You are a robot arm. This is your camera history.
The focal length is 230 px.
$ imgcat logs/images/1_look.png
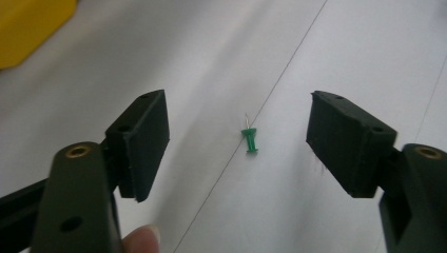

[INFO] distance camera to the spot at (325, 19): 16.3 centimetres
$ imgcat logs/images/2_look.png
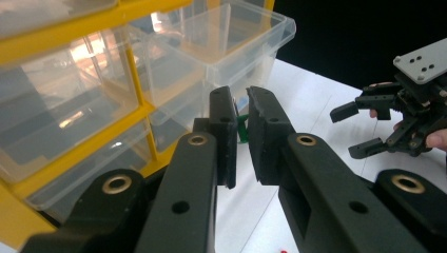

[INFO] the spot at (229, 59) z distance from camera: 15.6 centimetres
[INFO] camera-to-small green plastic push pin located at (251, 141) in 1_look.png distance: 13.1 centimetres
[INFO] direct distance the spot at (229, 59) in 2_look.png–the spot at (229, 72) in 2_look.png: 0.9 centimetres
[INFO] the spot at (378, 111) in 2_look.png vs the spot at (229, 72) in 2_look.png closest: the spot at (229, 72) in 2_look.png
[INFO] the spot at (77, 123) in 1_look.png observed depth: 12.9 centimetres
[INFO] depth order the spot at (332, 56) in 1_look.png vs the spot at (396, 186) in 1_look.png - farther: the spot at (332, 56) in 1_look.png
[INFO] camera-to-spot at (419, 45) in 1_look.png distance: 16.4 centimetres
